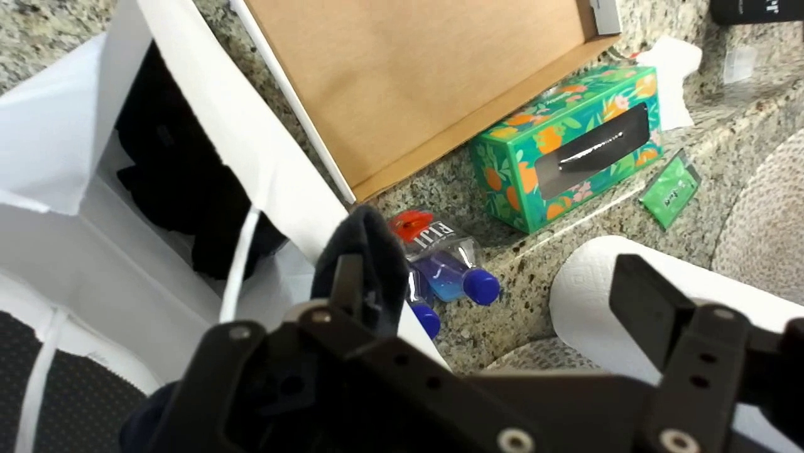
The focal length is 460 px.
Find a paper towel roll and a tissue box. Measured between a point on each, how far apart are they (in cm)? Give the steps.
Paper towel roll: pixel (590, 329), depth: about 50.9 cm
Tissue box: pixel (573, 143), depth: about 53.1 cm
Offset across the image: about 20.9 cm
Depth offset = 53.1 - 50.9 = 2.2 cm
Straight-line distance = sqrt(offset across the image^2 + depth offset^2) = sqrt(20.9^2 + 2.2^2) = 21.0 cm
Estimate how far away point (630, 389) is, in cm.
9.3
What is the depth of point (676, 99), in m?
0.685
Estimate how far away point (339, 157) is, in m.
0.511
